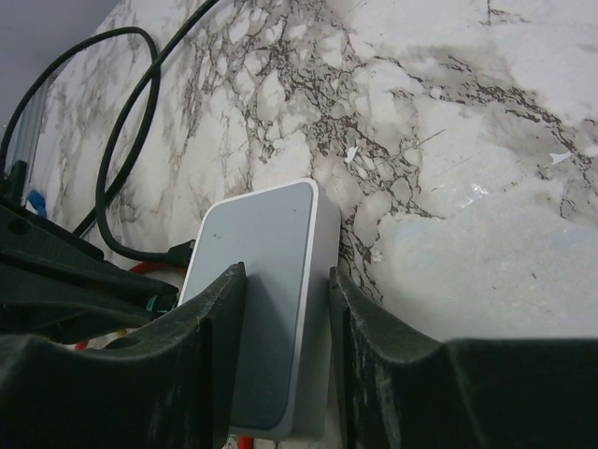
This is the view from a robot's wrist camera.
Looking at this photo, what's the depth of the point at (229,383)? In cm, please. Leave out the unit. 11.0
Looking at this photo, what's the depth of the point at (506,220)? In cm, please. Leave out the unit. 13.1
Looking at this photo, what's the depth of the point at (239,248)? In cm, please. Leave out the unit. 16.3
Looking at this photo, what's the depth of the point at (232,193)? In cm, please. Leave out the unit. 22.5
